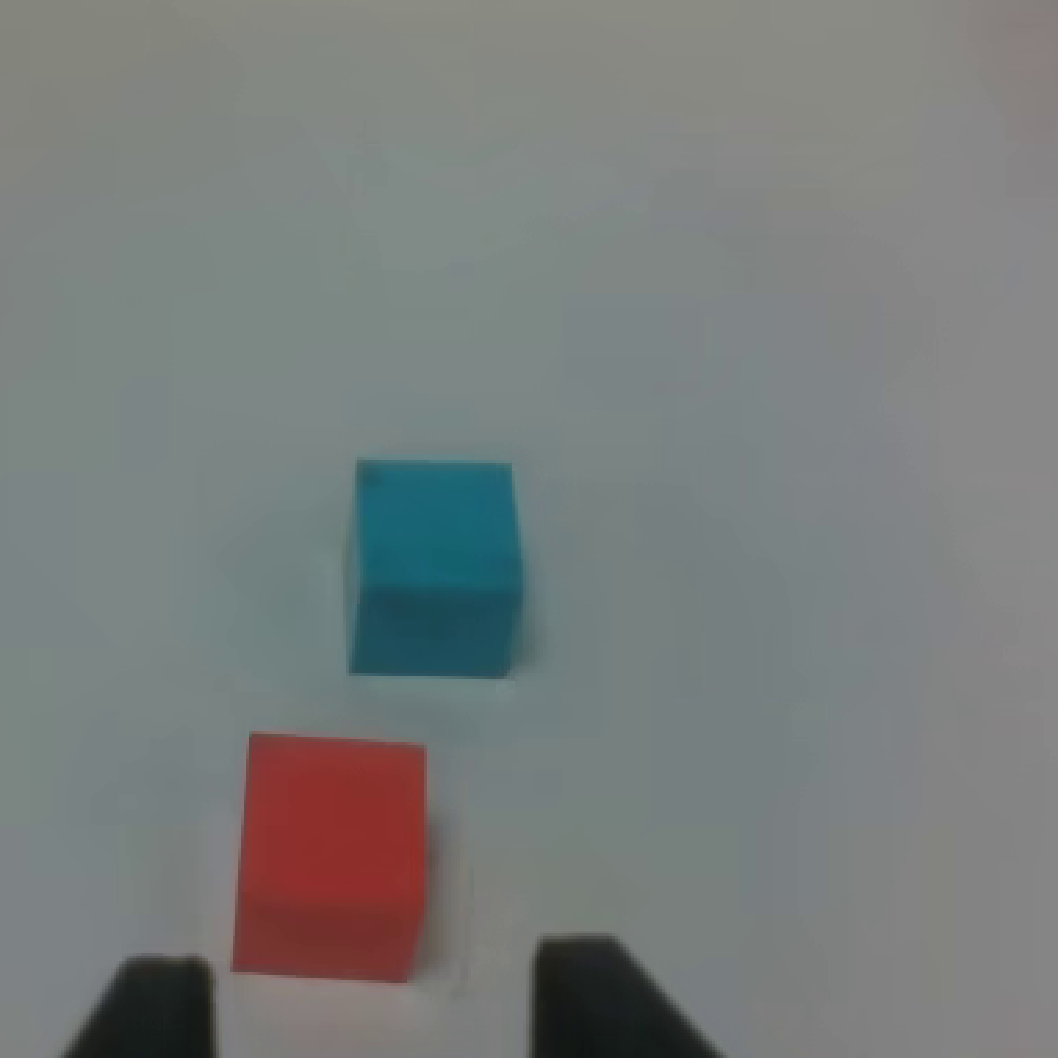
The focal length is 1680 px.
Tell me the distance between the red cube located at (330, 851) and the blue cube located at (438, 563). Measure in millimeters. Just the number. 84
Please work out how wide the blue cube located at (438, 563) is. Measure in millimeters. Just the number. 43
Depth reading at the blue cube located at (438, 563)? Measure in millimeters. Just the number. 410
